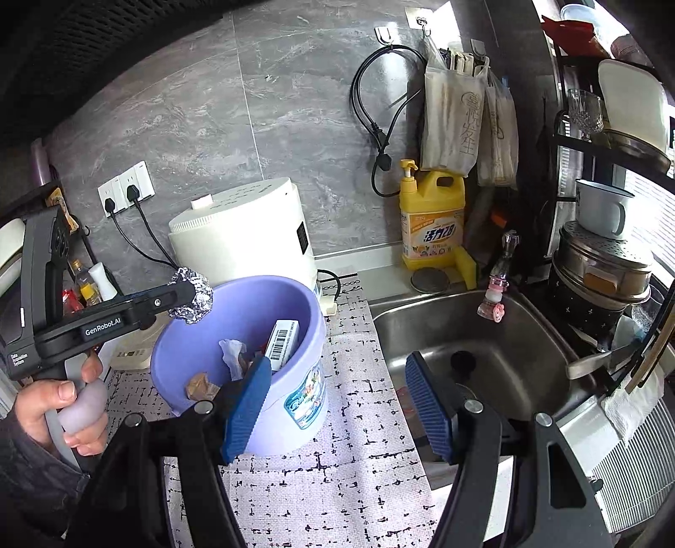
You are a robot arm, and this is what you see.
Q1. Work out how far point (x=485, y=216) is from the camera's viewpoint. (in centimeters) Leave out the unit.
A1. 51.8

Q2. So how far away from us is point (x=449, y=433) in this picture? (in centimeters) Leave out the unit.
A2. 6.8

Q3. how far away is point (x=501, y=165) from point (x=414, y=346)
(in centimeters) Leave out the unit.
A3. 43.2

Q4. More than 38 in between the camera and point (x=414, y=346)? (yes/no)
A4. no

